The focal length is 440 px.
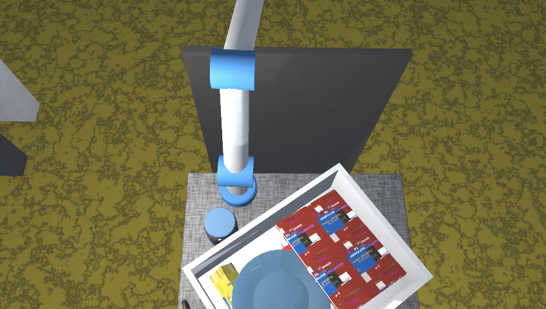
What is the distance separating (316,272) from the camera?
87.5cm

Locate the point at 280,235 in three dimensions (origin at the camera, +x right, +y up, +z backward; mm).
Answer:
(17, -188, -1012)

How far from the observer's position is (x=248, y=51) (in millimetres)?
739

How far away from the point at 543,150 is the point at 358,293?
1685 mm

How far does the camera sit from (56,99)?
2.099 metres

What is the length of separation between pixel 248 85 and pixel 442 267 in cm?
145.3

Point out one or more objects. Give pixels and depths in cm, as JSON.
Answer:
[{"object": "jar", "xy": [220, 224], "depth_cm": 92.1}, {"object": "book", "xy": [340, 252], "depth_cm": 90.1}]

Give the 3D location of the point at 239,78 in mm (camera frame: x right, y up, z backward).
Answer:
(-55, 128, -729)

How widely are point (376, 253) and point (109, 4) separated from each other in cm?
208.2

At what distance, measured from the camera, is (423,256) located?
1848 millimetres

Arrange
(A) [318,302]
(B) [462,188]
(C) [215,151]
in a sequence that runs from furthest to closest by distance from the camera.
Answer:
(B) [462,188] > (C) [215,151] > (A) [318,302]

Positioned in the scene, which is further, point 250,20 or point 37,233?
point 37,233

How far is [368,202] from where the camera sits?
0.929m

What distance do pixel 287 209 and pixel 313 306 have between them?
0.211 m

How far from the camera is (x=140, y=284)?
176.4 cm

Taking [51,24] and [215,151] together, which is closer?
[215,151]

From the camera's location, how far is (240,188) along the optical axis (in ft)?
3.188

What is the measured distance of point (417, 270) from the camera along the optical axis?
0.888 m
